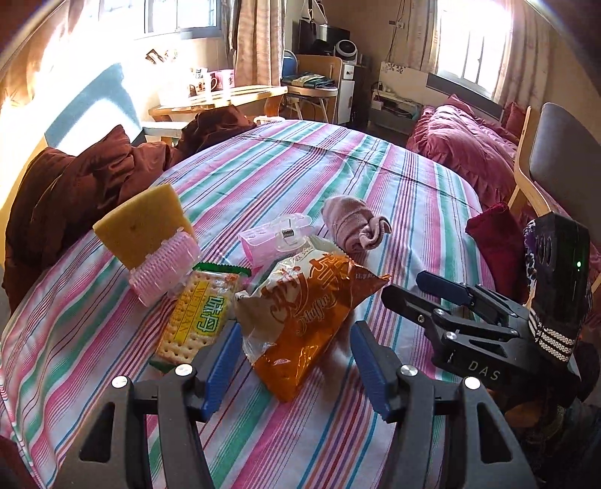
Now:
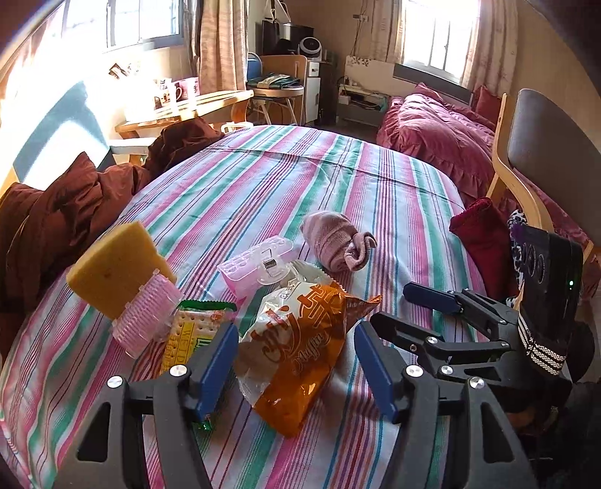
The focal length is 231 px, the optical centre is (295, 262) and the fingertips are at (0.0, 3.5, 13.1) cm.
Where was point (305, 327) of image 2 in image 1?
[314, 286]
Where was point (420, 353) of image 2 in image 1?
[427, 324]
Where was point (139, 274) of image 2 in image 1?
[163, 230]
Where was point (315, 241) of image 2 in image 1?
[333, 221]
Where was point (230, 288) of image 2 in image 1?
[248, 256]
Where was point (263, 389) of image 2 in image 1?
[266, 348]
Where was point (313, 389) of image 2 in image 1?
[314, 354]
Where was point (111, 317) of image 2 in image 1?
[130, 267]
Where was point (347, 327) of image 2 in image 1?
[354, 301]
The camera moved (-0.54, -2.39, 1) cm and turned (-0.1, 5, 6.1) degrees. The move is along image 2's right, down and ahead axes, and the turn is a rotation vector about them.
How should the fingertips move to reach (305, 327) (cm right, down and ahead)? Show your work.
Same point in image 1: (314, 286)
Lens distortion: small
Without the rotation = (314, 286) rotated by (0.1, -5, -6.1) degrees = (296, 284)
Shift in y = 284 - 327 = -43 px
Pixels from centre = 284 - 262 = 22 px
Depth = (focal length * move down - pixels from centre * move ahead) / shift = (231 * (-2.39) - 22 * 1) / (-43) = (-552.09 - 22) / (-43) = -574.09 / (-43) = 13.4 cm
Right of the camera = (x - centre x) * depth / focal length = (305 - 295) * 13.4 / 231 = 0.6 cm
Down from the camera = (y - centre y) * depth / focal length = (327 - 262) * 13.4 / 231 = 3.8 cm
From the fingertips = (right, down, depth) - fingertips = (0.6, 3.8, 13.4) - (0.0, 3.5, 13.1) = (0.6, 0.3, 0.3) cm
Would the fingertips close on that exact spot? yes
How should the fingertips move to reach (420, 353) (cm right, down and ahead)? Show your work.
Same point in image 1: (427, 324)
Lens distortion: too large to triangulate
Estimated depth ~ 11.6 cm
Right of the camera ~ 7.5 cm
Down from the camera ~ 5.4 cm
From the fingertips = (right, down, depth) - fingertips = (7.5, 5.4, 11.6) - (0.0, 3.5, 13.1) = (7.5, 1.9, -1.5) cm
Would the fingertips close on that exact spot? no
